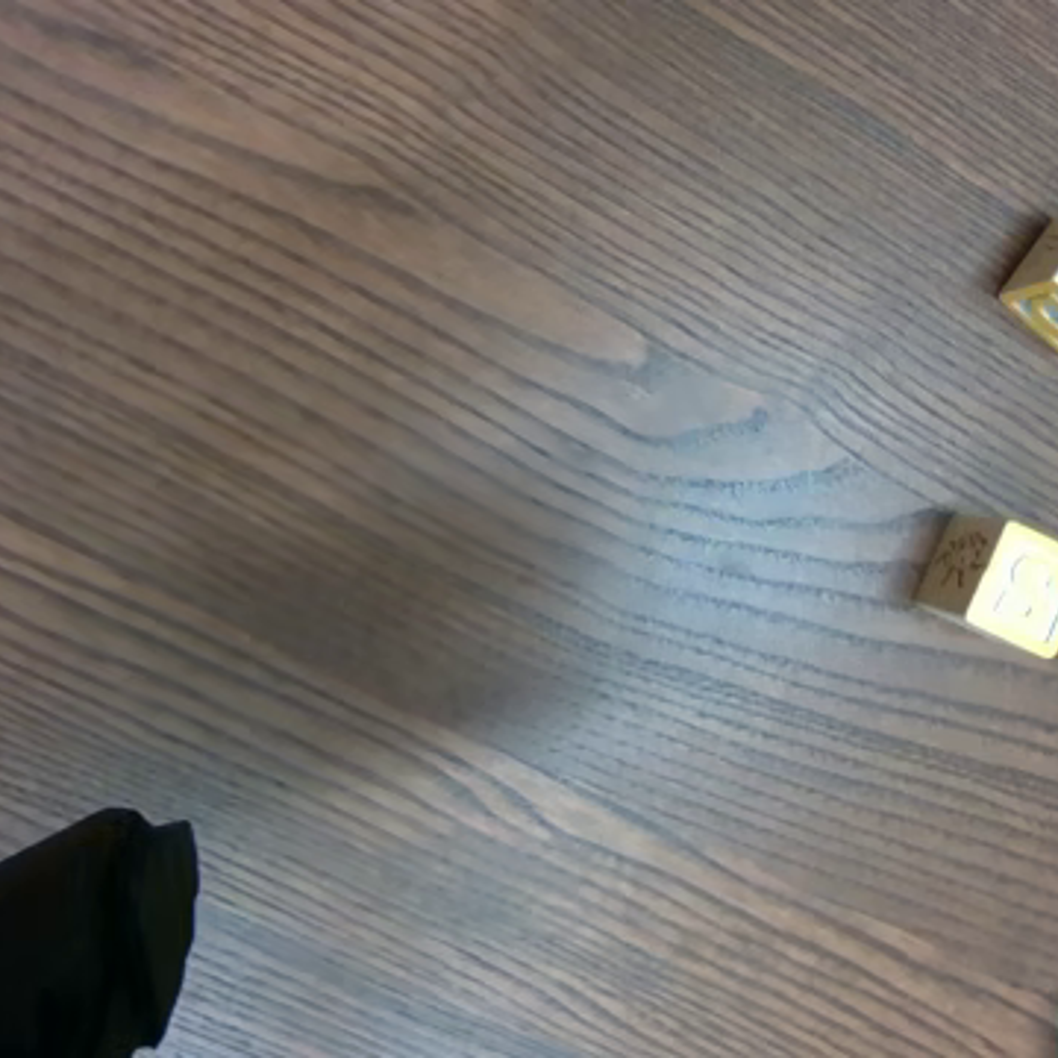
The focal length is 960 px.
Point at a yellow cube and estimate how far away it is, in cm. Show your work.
Location: (1009, 577)
Endpoints: (984, 633), (1027, 530)
Span in pixels = sqrt((1027 - 984)**2 + (633 - 530)**2) = 112 px
Physical span ~ 3.1 cm
Depth = focal length * physical span / span in pixels = 960 * 3.1 / 112 = 26.6 cm
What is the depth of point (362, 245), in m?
0.255
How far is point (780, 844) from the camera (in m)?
0.287
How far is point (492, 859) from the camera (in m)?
0.272
